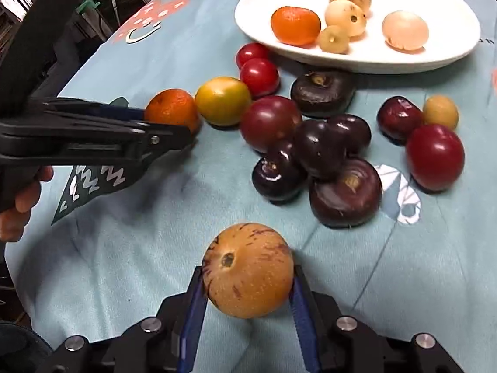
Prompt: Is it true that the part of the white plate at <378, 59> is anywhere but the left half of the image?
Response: Yes

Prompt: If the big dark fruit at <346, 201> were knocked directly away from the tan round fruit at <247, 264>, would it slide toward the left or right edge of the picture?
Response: Right

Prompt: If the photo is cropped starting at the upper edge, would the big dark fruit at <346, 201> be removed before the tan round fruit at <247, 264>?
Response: Yes

